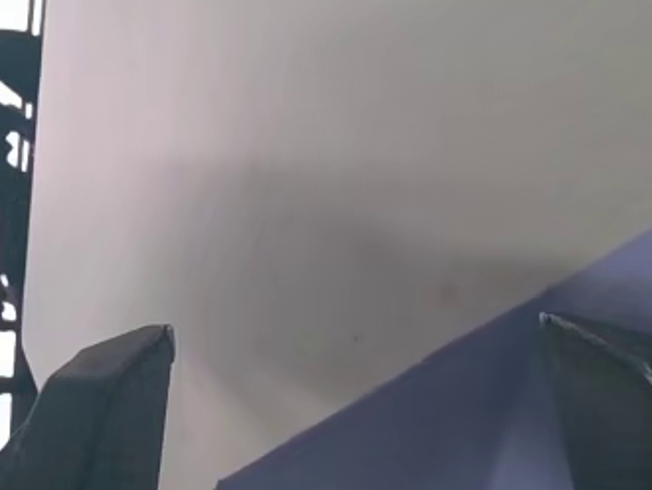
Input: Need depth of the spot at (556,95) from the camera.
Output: 4.2 inches.
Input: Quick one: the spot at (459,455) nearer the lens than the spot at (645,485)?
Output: No.
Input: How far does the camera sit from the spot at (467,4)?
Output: 4.9 inches.
